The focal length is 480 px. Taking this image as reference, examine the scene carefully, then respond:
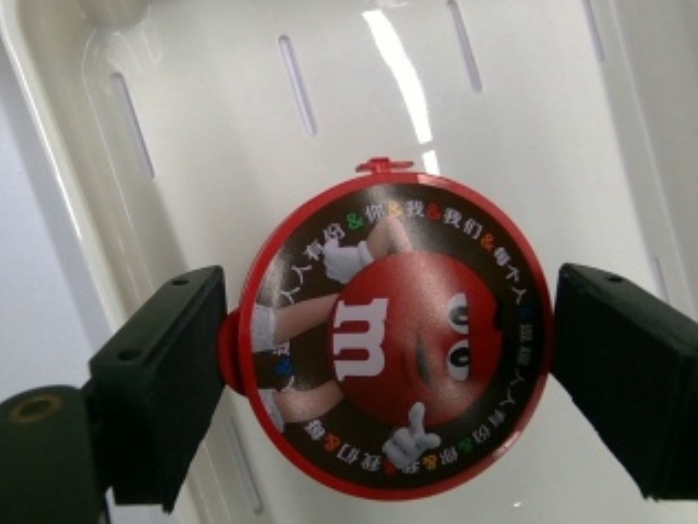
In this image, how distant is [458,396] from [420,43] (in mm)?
138

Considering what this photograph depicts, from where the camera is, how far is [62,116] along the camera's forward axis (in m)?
0.122

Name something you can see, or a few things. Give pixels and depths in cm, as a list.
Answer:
- white tray (654, 162): 19.1 cm
- red candy tin (389, 330): 7.5 cm

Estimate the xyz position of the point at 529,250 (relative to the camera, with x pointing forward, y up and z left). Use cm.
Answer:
(8.1, 0.2, -3.0)

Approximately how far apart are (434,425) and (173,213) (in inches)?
4.48

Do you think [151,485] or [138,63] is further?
[138,63]

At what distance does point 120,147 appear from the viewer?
15.2 centimetres

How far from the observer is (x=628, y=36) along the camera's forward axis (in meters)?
0.184

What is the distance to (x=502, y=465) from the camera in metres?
0.182

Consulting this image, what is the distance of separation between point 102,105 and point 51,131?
0.134ft

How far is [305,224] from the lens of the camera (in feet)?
0.244

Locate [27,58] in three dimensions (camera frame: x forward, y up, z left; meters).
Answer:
(0.113, 0.049, 0.077)

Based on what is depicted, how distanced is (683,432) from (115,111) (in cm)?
16.4

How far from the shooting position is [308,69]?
0.164 metres

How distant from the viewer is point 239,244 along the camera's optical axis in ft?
0.527

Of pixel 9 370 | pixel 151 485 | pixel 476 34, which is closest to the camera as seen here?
pixel 151 485

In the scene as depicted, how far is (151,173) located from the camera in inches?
6.07

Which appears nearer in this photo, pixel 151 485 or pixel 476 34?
pixel 151 485
